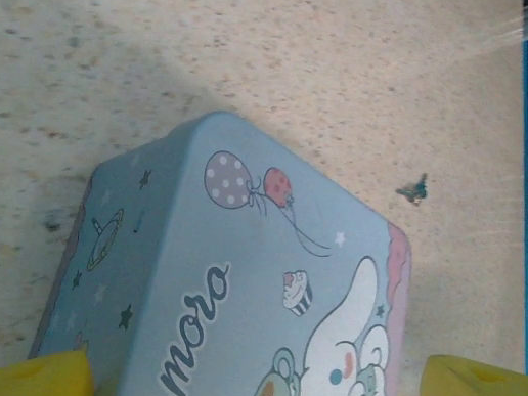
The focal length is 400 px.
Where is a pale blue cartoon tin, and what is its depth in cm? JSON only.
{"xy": [230, 290], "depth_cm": 11.2}
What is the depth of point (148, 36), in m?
0.18
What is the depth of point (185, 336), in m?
0.10
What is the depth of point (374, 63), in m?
0.31
